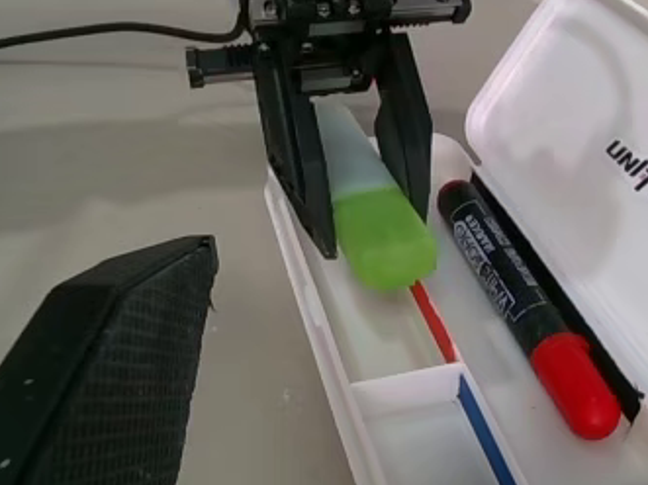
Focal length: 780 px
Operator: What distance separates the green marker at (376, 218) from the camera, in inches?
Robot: The green marker at (376, 218) sits about 10.4 inches away.
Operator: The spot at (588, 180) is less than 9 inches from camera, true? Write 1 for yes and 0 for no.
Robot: 0
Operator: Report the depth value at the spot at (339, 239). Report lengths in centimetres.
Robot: I'd estimate 27.1 centimetres.
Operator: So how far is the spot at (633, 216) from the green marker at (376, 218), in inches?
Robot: I get 3.9 inches.
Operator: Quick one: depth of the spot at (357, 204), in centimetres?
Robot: Depth: 27.0 centimetres.
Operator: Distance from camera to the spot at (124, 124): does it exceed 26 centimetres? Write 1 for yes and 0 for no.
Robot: 1
